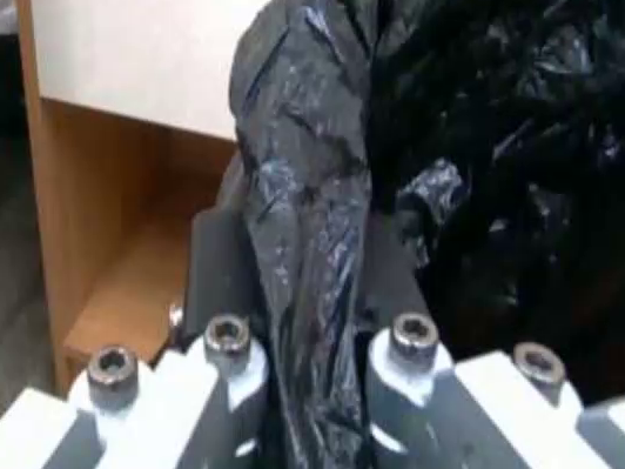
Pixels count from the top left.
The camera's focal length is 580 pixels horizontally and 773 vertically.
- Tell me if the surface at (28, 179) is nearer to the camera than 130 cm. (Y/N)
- Y
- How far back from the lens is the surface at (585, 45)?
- Around 18.3 cm
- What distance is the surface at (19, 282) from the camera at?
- Around 69.3 cm
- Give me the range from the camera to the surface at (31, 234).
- Around 75.7 cm
